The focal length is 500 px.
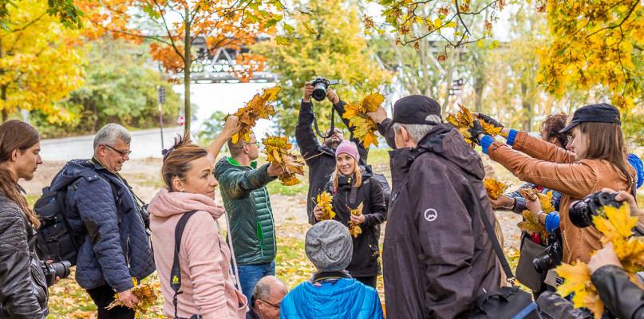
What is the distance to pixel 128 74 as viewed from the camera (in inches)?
1236

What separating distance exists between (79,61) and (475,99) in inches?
1041

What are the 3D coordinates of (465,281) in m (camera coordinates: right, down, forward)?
(0.65, 0.55, 2.28)

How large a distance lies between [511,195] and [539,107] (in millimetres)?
30420

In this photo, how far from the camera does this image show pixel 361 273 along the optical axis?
4.46 metres

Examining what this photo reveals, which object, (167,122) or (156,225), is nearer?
(156,225)

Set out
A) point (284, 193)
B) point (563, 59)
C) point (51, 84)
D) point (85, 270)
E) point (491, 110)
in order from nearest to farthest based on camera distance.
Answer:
point (85, 270) → point (563, 59) → point (51, 84) → point (284, 193) → point (491, 110)

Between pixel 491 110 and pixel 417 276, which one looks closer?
pixel 417 276

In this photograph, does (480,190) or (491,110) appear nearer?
(480,190)

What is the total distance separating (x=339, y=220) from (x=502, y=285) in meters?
2.30

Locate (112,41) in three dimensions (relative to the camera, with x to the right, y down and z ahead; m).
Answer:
(-13.57, -7.61, 32.44)

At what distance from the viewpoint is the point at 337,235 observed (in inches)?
107

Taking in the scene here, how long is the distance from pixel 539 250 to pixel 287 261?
16.1ft

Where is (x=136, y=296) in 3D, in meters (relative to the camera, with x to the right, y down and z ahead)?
(-1.29, 0.95, 3.48)

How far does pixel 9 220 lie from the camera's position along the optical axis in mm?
2771

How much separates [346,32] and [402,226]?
16.4m

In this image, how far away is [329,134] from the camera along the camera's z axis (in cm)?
543

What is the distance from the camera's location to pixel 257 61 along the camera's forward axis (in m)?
9.15

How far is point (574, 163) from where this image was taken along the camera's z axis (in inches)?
117

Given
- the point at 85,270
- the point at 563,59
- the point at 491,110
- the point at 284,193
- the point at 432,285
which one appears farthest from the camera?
the point at 491,110

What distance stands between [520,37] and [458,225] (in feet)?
83.0

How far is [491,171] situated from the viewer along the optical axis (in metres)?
5.72

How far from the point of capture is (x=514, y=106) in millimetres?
31562
